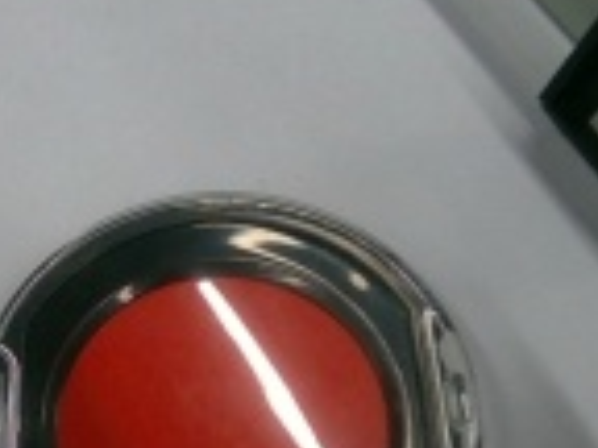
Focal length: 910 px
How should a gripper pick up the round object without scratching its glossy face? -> Grip it gently by its outer rim
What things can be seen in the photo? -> A round, shiny metal-rimmed object with a red center sits on a pale grey surface, with part of a dark object at the right edge.
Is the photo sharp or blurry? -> Somewhat blurry
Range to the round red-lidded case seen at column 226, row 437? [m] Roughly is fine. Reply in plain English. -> Roughly 0.11m from the viewpoint.
